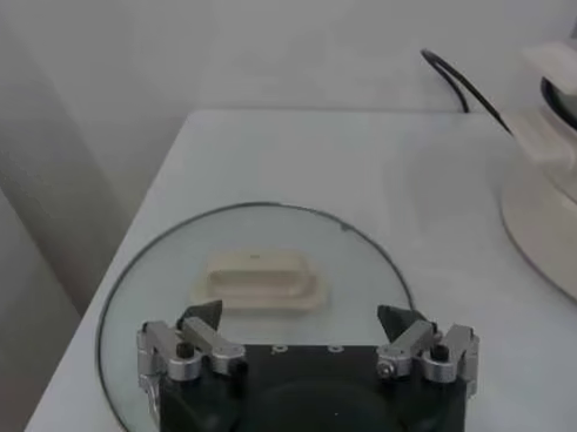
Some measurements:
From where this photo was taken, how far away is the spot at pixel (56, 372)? 312mm
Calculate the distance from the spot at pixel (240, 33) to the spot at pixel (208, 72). 78mm
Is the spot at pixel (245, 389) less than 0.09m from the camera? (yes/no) no
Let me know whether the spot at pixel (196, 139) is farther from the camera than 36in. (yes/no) no
